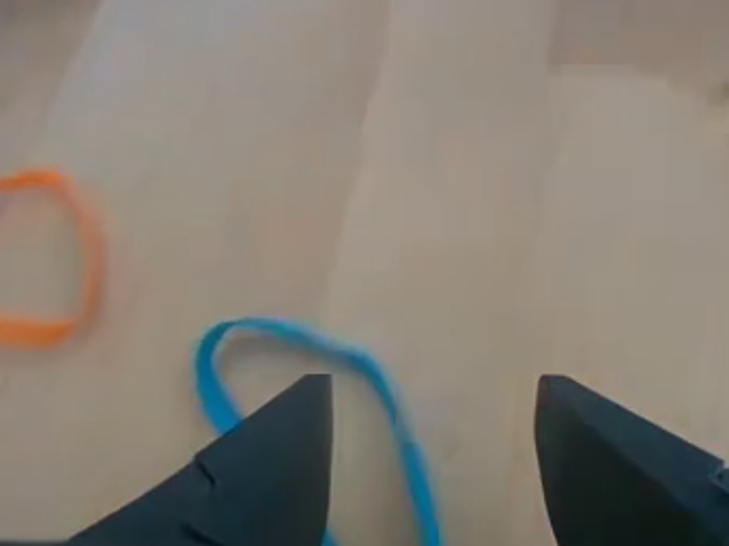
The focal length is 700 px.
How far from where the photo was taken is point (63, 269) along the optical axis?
0.575 ft

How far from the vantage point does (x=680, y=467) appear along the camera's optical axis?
0.074 metres

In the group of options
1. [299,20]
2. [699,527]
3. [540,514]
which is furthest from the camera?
[299,20]

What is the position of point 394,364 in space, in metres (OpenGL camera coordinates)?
(0.007, -0.020, -0.153)

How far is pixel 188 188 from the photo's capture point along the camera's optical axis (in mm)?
182

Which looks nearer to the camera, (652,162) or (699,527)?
(699,527)

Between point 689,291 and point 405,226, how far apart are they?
66 millimetres

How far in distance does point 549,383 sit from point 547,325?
5.1cm

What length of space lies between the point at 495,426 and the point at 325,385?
0.055 meters

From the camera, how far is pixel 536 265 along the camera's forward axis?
16.0 centimetres

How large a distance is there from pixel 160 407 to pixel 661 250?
0.389 ft

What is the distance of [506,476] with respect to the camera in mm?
139

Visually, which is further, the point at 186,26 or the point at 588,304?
the point at 186,26

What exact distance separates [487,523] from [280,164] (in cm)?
10.1

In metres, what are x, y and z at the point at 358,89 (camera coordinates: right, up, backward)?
(-0.002, 0.050, -0.190)

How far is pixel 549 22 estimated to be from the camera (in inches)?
7.59

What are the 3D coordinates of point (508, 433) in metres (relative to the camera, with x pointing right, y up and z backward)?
(0.030, -0.033, -0.143)

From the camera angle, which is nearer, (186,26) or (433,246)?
(433,246)

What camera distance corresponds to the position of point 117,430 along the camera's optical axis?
0.154 meters

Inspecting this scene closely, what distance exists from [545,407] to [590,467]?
0.017m

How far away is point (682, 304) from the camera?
0.496 ft

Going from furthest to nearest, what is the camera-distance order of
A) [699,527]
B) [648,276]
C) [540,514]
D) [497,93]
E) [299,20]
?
[299,20], [497,93], [648,276], [540,514], [699,527]

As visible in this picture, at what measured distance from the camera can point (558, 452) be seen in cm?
9.4
